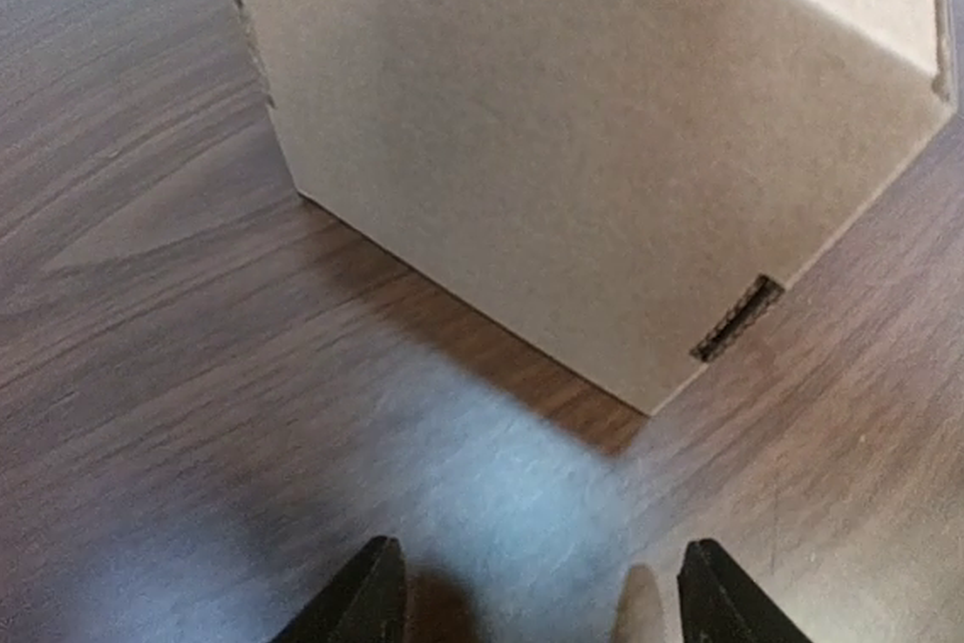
**Locate the paper box and estimate the distance from the camera (centimeters).**
(574,138), 7.3 cm

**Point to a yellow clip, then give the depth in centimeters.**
I can't see the yellow clip here.

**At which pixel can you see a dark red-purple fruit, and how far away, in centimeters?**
I can't find the dark red-purple fruit in this picture.

